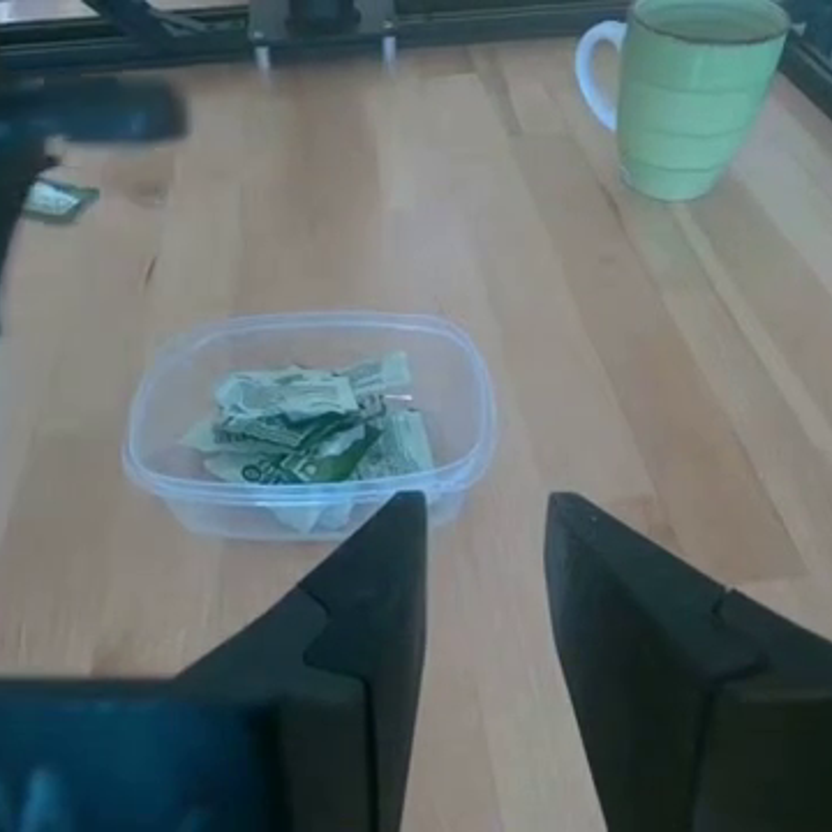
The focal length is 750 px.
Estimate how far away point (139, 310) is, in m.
0.417
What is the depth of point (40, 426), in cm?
35.8
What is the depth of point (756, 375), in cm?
37.2
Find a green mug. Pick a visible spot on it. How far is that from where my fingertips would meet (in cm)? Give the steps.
Where the fingertips would meet: at (485, 543), depth: about 10.9 cm
Green mug: at (699, 47), depth: about 39.8 cm
Ahead = object depth - fingertip depth = 39.8 - 10.9 = 28.9 cm
Right of the fingertips: about 14.3 cm
Down from the fingertips: about -21.5 cm
Distance = sqrt(ahead^2 + right^2 + down^2) = sqrt(28.9^2 + 14.3^2 + (-21.5)^2) = 38.8 cm
